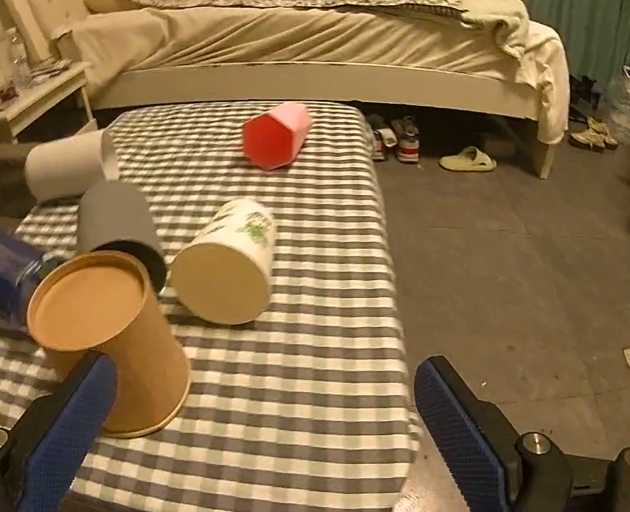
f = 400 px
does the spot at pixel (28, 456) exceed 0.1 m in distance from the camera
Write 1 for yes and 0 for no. 0
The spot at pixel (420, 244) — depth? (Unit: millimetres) 1151
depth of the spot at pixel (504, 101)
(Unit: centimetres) 125.6
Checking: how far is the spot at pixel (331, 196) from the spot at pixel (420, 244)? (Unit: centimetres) 79.8
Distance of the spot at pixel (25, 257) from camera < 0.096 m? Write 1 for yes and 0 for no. 0
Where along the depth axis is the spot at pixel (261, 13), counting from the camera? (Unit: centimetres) 114.2
